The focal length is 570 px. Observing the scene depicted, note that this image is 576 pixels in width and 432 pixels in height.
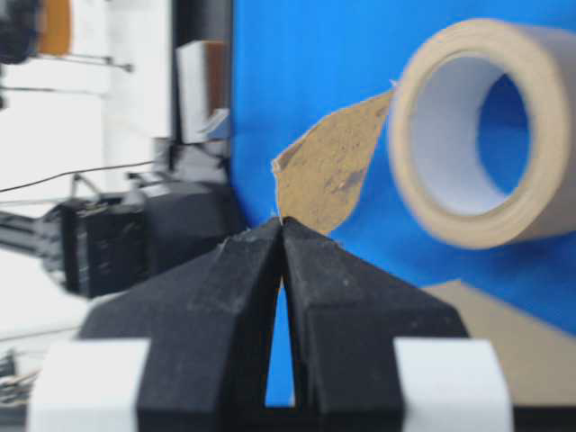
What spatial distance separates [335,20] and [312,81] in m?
0.048

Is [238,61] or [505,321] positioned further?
[238,61]

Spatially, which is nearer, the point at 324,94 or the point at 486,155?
the point at 486,155

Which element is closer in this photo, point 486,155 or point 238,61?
point 486,155

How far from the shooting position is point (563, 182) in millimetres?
203

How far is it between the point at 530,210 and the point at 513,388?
6.6 cm

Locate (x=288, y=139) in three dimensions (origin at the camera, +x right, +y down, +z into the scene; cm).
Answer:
(0.8, -5.8, 45.4)

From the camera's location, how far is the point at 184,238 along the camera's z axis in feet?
1.657

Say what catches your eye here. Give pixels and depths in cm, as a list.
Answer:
- tape (418,144): 27.4 cm

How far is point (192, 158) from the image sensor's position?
0.585 meters

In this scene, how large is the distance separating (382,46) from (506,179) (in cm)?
12.3

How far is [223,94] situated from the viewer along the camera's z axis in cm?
55.2

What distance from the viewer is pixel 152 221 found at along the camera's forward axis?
0.493 meters

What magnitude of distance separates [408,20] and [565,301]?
0.173 m

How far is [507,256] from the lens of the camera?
0.936ft

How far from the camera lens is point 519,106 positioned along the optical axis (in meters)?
0.261

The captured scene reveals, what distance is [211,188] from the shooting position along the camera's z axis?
55.0cm

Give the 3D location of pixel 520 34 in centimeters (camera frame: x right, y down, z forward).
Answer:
(9.0, -6.6, 21.1)
